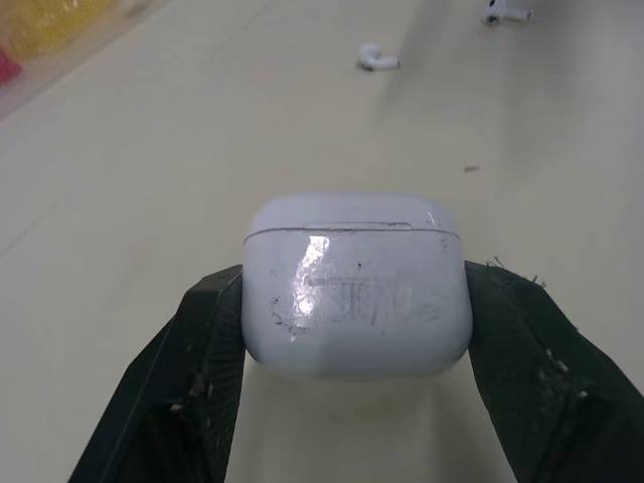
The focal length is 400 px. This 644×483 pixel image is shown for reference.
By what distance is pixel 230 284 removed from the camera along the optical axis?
3.34 inches

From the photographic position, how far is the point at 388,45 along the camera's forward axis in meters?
0.270

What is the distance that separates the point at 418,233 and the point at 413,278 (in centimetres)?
1.1

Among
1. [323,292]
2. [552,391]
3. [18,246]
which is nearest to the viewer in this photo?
[552,391]

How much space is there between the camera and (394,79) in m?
0.244

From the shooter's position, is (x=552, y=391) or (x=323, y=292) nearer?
(x=552, y=391)

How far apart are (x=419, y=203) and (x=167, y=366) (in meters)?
0.064

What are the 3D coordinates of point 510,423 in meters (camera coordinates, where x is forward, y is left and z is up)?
(0.071, -0.034, -0.033)

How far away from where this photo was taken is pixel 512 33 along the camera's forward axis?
25.1 cm

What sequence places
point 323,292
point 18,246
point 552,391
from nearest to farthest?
point 552,391
point 323,292
point 18,246

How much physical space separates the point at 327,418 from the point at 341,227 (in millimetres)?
54

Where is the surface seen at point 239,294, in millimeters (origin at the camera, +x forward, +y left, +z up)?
(90, 19, -12)

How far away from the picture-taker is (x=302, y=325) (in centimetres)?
8.0

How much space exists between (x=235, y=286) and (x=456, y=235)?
5.2 centimetres

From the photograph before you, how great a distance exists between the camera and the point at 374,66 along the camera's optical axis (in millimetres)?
251

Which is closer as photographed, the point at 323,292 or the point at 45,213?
the point at 323,292

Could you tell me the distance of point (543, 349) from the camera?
0.064 m

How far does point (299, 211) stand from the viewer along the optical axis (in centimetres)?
9.3

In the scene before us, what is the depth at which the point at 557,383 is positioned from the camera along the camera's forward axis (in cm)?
6.2

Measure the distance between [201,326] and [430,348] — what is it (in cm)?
4.5

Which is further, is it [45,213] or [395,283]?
[45,213]

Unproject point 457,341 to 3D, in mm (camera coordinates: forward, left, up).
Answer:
(82, -28, -21)

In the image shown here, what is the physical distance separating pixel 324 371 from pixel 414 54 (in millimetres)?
240
